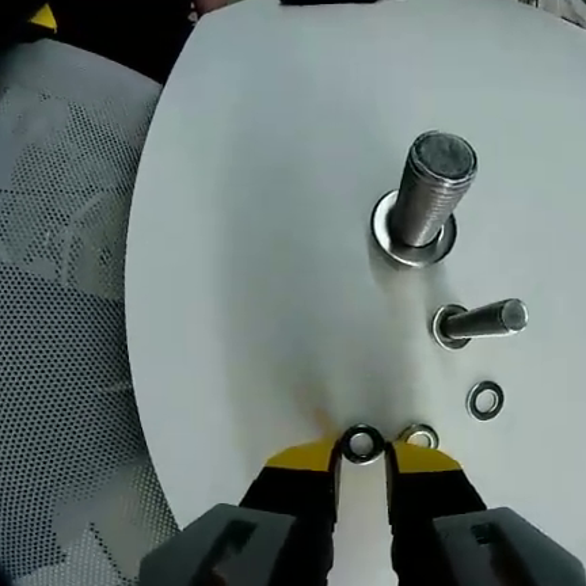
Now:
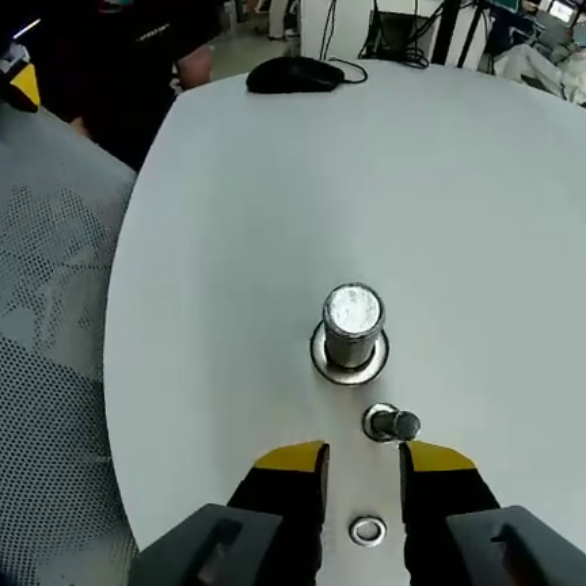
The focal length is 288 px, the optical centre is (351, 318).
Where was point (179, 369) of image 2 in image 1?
[213, 262]
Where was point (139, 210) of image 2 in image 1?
[166, 115]
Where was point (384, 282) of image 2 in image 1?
hidden
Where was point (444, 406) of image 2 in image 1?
hidden
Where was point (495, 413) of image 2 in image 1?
[558, 323]
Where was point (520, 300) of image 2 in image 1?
[579, 213]
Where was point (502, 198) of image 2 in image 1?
[557, 116]
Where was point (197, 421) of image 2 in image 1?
[232, 318]
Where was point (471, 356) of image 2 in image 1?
[536, 257]
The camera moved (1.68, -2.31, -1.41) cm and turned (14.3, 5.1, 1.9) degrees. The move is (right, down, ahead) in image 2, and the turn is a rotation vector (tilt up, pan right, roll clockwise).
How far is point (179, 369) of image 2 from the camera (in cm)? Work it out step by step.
Same point in image 1: (213, 262)
Lens distortion: too large to triangulate
Depth ≈ 14.4 cm
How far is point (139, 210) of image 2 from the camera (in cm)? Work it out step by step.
Same point in image 1: (166, 115)
Lens distortion: too large to triangulate
Depth ≈ 18.2 cm
